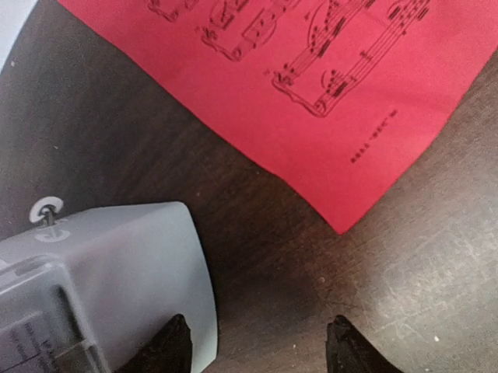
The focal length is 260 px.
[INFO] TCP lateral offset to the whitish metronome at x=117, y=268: left 4.9 centimeters
